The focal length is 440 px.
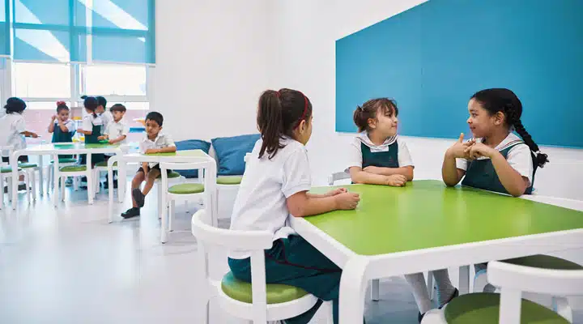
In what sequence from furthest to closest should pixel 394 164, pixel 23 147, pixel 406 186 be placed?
pixel 23 147 > pixel 394 164 > pixel 406 186

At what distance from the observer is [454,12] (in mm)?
2838

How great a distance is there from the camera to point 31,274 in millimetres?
2592

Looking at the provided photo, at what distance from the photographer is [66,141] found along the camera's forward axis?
584cm

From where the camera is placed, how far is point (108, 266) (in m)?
2.75

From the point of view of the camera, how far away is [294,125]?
148cm

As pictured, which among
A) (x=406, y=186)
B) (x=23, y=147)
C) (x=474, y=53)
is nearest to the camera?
(x=406, y=186)

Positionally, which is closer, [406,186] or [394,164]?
[406,186]

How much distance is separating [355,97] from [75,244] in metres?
2.66

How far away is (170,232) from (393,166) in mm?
2137

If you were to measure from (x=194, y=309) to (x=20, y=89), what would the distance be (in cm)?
575

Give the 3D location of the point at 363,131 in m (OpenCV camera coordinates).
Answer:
(0.38, -0.16, 2.29)

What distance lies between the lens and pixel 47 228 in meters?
3.71

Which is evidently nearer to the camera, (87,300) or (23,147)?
(87,300)

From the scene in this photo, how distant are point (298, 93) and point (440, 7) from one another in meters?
1.95

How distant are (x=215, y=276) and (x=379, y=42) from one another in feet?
7.81

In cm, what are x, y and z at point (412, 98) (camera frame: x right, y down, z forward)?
(91, -48, 332)

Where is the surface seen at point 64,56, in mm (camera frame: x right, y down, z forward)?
(-3208, -1492, 6234)

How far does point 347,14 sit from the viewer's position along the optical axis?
4.30 meters

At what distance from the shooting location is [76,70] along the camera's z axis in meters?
6.43

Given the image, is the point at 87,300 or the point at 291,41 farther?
the point at 291,41

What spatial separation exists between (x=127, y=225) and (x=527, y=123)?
124 inches

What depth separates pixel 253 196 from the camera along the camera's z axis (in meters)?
1.39
